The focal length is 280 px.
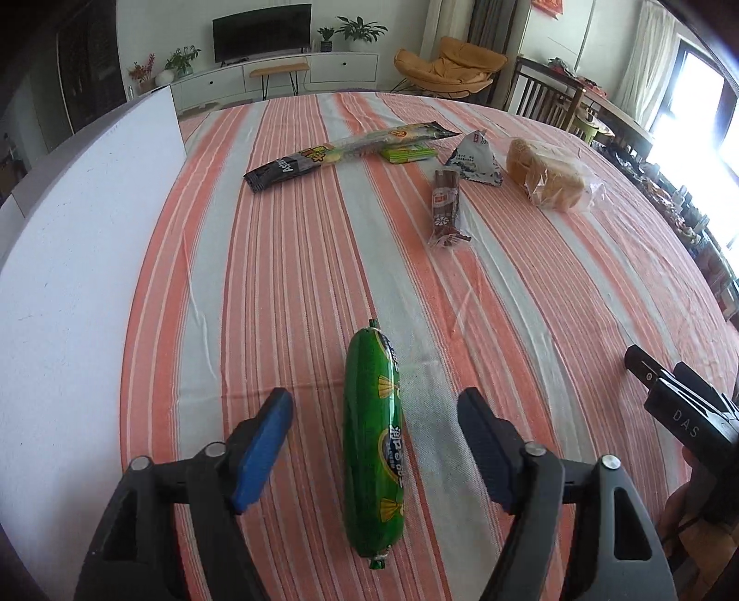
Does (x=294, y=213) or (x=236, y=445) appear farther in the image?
(x=294, y=213)

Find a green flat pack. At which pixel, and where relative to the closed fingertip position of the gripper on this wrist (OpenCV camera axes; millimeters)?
[408,153], offset (34, -191, 109)

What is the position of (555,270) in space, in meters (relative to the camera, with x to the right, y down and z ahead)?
(0.142, -0.036, 0.188)

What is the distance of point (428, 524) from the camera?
97mm

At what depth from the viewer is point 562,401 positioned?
0.432ft

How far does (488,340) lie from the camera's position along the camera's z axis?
14.9 centimetres

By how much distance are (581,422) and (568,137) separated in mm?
720

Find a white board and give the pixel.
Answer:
(69, 276)

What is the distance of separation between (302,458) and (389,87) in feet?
9.52

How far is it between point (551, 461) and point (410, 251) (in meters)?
0.15

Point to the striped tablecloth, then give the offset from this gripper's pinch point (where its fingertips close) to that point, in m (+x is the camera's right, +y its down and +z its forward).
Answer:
(531, 276), offset (0.113, -0.064, 0.049)

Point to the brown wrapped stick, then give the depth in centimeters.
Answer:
[445, 203], 18.4 centimeters

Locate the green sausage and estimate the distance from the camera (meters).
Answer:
(373,443), 0.091 meters

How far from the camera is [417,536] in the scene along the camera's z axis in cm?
9.4

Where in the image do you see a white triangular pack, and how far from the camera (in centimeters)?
(475, 160), 23.0 centimeters

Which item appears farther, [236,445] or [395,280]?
[395,280]

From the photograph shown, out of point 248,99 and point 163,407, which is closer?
point 163,407

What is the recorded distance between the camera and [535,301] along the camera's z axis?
16.9 cm

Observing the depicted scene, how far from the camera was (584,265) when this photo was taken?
0.650ft

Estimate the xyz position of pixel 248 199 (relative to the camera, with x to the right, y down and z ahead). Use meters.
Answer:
(-0.100, -0.094, 0.198)

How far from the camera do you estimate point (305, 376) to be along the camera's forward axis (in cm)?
13.0

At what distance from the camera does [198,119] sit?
0.32 metres

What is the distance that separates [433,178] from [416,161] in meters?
0.03
